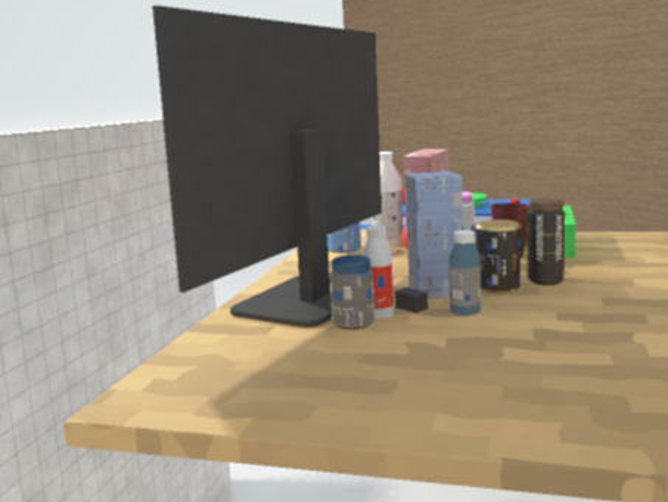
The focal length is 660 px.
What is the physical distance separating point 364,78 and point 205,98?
44.2 centimetres

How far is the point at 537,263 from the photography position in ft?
3.612

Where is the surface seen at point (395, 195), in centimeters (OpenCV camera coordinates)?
(13.5, -12.1, 142.4)

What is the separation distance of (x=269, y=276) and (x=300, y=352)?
1.271ft

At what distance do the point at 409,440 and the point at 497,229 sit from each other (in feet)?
1.637

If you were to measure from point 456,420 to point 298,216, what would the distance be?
455 mm

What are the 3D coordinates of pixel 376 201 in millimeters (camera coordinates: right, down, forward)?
(83, -97, 1281)

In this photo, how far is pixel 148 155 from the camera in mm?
1461

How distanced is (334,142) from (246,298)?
303 millimetres

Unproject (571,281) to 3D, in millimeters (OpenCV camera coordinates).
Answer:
(409, 52, 1125)

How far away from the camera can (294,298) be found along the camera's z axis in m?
1.078

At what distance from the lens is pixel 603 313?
0.962 metres

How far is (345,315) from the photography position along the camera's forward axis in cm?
94.4

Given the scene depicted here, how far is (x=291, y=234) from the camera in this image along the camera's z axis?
1.034m

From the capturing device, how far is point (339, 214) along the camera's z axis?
1.161 meters

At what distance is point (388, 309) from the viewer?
994 mm

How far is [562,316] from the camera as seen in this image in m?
0.959
